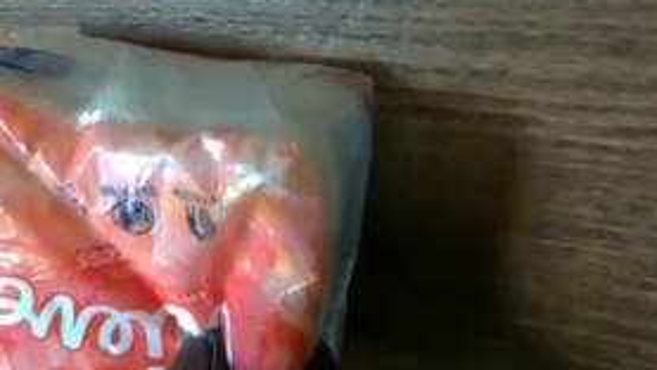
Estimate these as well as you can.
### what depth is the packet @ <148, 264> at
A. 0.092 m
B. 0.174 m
A

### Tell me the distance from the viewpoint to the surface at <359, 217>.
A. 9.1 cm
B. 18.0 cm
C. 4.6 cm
A

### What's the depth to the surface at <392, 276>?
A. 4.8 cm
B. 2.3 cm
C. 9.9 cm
C

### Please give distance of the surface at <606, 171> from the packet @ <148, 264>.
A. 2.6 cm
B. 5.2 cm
B

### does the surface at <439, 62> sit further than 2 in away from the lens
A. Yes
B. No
A

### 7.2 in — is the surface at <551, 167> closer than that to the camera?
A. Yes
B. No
A

